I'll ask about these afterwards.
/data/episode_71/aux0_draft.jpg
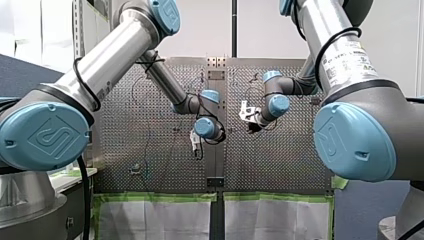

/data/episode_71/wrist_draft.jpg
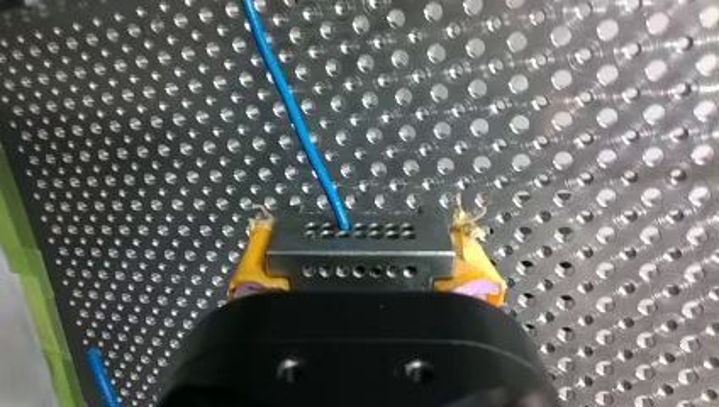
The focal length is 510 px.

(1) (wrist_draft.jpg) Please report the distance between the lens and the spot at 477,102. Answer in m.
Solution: About 0.263 meters
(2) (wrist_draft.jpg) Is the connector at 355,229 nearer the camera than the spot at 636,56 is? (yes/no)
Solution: Yes
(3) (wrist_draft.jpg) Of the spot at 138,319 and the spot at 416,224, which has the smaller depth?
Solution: The spot at 416,224
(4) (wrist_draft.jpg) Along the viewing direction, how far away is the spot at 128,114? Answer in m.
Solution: About 0.360 meters
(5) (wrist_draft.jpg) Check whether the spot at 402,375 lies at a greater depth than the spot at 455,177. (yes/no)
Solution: No
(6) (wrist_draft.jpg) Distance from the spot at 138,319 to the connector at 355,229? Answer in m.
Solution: About 0.373 meters
